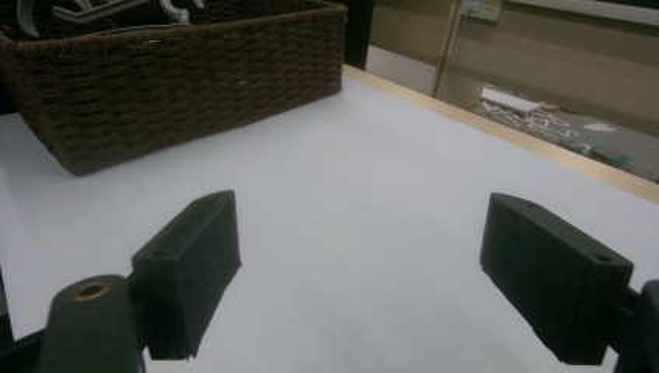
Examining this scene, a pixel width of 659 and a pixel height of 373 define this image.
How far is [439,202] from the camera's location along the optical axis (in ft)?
1.077

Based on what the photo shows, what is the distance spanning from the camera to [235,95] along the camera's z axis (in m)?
0.401

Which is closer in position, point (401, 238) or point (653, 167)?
point (401, 238)

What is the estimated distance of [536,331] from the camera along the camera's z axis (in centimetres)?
8.0

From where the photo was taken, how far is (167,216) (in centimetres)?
29.1

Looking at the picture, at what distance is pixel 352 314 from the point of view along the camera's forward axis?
8.94 inches

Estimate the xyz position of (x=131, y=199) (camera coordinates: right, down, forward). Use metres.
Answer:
(-0.179, 0.012, 0.304)

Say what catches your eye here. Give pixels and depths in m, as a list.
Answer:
- basket (177, 78): 0.347 m

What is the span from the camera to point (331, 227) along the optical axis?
0.293 meters

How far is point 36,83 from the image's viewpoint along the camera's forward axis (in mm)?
272

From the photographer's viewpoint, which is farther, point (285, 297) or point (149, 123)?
point (149, 123)

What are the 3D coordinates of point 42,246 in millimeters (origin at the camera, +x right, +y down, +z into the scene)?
(-219, 46, 256)

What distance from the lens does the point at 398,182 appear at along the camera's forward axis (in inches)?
13.83

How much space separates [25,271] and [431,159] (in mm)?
378

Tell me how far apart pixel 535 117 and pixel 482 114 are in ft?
1.034

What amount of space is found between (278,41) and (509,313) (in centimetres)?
37.0

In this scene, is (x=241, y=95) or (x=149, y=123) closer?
(x=149, y=123)

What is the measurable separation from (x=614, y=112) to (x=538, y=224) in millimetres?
1628
